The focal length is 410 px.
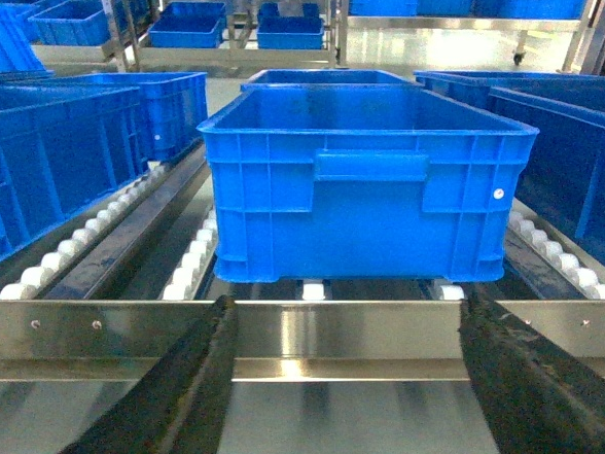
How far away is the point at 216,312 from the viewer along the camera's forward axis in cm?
9.3

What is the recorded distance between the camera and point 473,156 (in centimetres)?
38.4

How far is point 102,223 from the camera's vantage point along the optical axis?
619 millimetres

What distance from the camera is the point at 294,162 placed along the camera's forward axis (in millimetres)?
380

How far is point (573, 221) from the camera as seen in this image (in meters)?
0.560

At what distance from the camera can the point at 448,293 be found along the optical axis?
43.2 cm

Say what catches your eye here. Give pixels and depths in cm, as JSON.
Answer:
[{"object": "crates", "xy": [365, 180], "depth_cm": 37.8}]

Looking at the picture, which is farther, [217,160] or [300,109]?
[300,109]

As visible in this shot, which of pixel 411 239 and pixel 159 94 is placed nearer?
pixel 411 239

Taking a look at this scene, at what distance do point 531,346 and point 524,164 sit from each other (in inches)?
14.46

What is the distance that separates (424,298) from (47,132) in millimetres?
525

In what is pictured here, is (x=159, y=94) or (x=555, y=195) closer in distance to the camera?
(x=555, y=195)

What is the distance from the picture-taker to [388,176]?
37.7 centimetres

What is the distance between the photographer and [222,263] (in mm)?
435

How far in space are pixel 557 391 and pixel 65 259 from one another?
1.829ft

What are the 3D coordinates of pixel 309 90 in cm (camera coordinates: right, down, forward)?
(1.3, -25.8, 77.6)

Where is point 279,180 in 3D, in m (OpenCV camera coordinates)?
(-0.022, -0.044, 0.392)

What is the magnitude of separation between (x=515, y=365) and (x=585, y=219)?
56.3 centimetres
